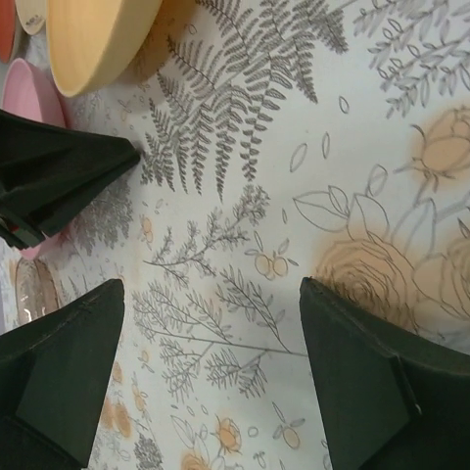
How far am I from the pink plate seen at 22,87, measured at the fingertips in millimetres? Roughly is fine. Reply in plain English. I'd put it at 372 millimetres.
